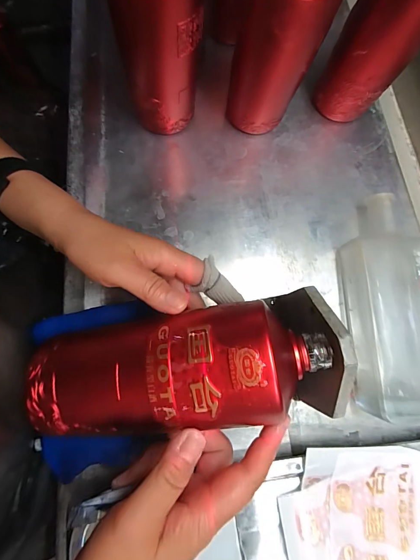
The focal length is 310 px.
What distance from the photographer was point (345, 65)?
0.321m

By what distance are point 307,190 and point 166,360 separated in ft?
0.926

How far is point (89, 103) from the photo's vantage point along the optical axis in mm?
373

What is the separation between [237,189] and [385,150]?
21.3 centimetres

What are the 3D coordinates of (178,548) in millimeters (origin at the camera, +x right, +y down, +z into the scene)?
(-18, 148, 199)

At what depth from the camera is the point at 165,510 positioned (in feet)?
0.646

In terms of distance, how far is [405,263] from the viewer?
32.1 cm

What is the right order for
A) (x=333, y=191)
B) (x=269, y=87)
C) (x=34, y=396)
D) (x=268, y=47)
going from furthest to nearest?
(x=333, y=191) > (x=269, y=87) > (x=268, y=47) > (x=34, y=396)

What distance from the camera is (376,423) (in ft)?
1.117

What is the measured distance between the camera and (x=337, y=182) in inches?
15.00

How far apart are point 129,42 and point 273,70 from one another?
0.148 metres

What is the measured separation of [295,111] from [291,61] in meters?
0.132

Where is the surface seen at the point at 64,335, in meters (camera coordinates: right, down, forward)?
(-0.119, 0.041, 0.257)

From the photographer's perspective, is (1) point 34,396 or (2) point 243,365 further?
(1) point 34,396

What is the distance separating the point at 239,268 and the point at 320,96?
10.03 inches

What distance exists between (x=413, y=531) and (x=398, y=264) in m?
0.241

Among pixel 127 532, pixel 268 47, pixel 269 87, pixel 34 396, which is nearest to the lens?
pixel 127 532

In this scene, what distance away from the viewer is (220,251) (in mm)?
361

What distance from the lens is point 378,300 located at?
0.316 metres

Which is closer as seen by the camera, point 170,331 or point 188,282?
point 170,331

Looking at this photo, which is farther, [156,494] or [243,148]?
[243,148]

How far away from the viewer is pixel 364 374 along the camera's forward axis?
324mm

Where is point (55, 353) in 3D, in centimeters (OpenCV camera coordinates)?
(-11.8, 5.2, 24.2)
